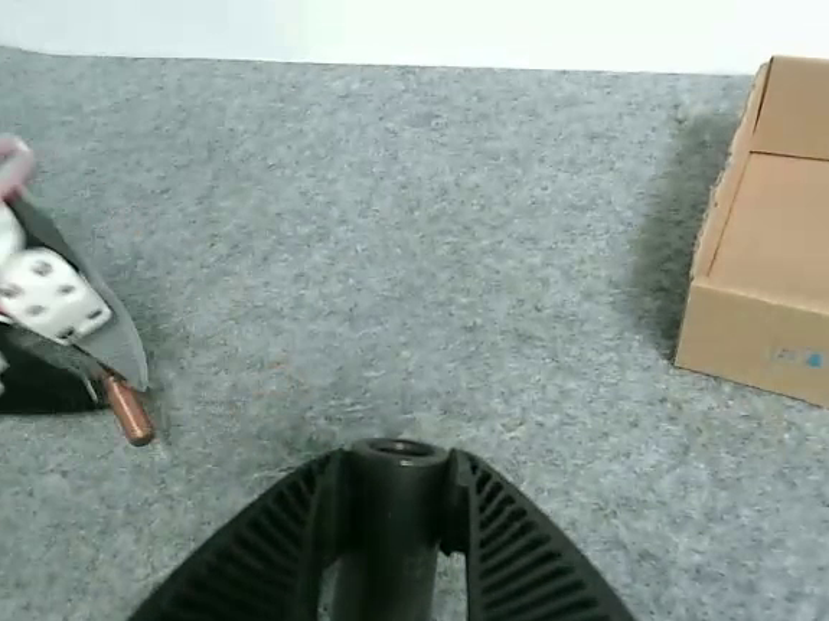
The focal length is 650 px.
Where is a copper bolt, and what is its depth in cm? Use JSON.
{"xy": [127, 407], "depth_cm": 24.0}
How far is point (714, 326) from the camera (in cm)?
23.7
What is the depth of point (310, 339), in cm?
30.8
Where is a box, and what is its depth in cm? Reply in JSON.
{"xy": [780, 303], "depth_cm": 21.5}
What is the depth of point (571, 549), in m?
0.098
